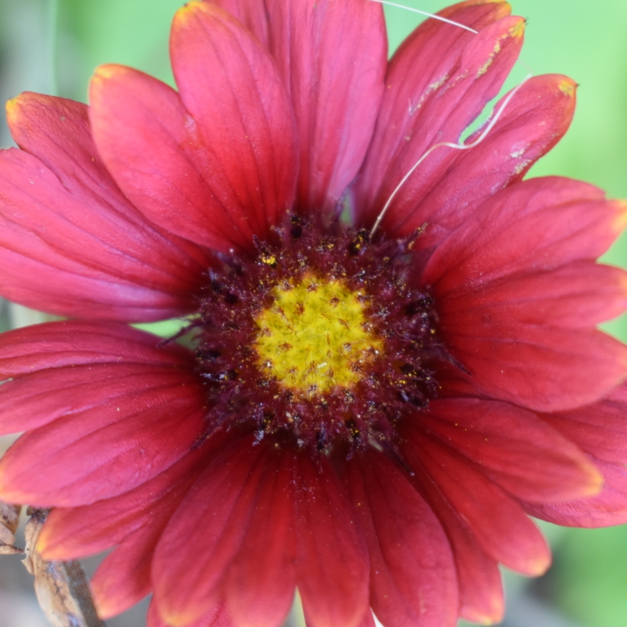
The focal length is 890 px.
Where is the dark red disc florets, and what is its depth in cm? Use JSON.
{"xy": [382, 319], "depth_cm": 10.5}
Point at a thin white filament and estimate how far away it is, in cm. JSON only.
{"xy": [449, 146], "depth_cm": 9.6}
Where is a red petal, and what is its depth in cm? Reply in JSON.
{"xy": [514, 449], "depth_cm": 8.7}
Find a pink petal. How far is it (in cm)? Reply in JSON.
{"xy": [162, 158], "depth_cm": 8.8}
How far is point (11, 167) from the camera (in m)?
0.088
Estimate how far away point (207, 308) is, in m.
0.106
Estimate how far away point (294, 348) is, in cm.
10.4
